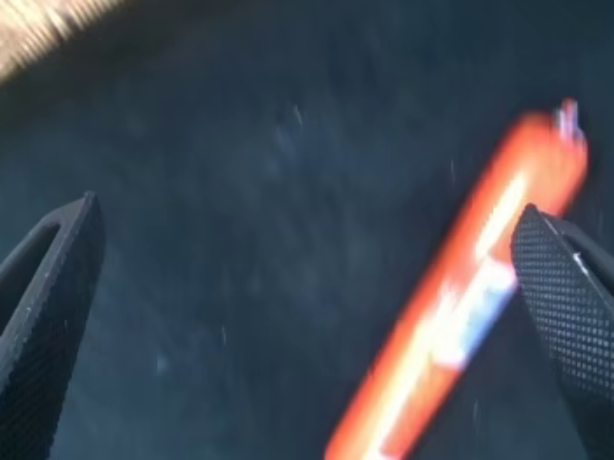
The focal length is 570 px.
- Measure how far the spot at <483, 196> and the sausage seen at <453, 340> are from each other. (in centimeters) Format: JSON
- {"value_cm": 5.4}
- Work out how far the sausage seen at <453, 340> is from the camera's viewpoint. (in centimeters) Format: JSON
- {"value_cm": 21.3}
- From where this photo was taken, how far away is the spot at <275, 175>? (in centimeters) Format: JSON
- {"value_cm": 22.8}
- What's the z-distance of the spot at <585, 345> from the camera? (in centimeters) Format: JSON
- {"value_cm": 10.0}
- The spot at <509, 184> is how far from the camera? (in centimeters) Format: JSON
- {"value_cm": 20.0}
